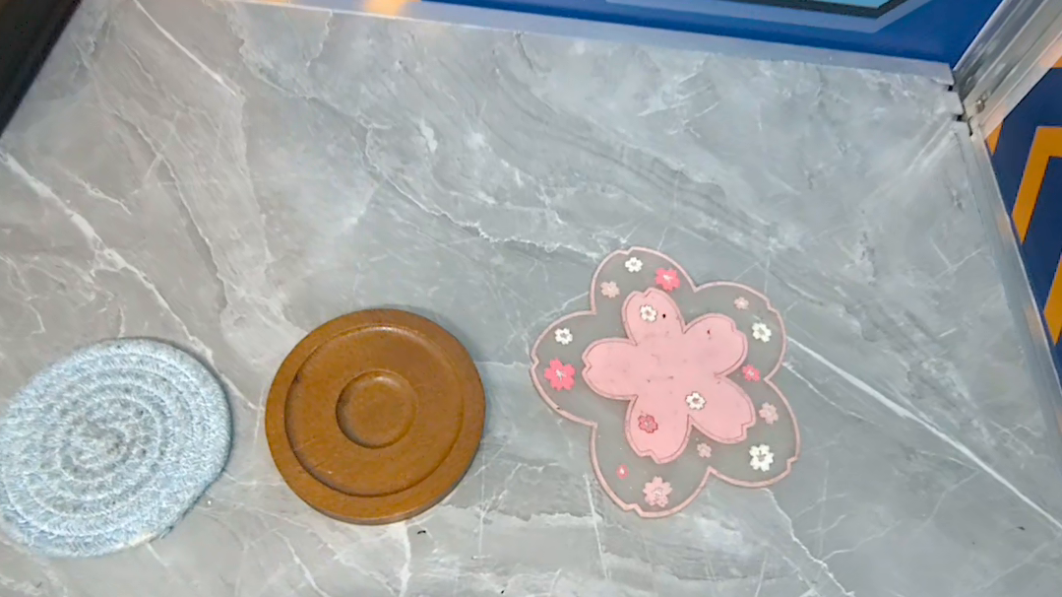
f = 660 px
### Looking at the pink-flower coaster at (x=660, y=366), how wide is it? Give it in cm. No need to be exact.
about 15 cm

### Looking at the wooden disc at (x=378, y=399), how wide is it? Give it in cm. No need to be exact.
about 11 cm

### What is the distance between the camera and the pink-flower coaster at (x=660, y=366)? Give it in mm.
about 382 mm

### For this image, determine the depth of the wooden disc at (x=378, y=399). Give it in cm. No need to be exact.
about 35 cm

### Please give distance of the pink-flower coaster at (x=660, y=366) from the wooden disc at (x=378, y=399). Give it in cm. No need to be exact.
about 16 cm

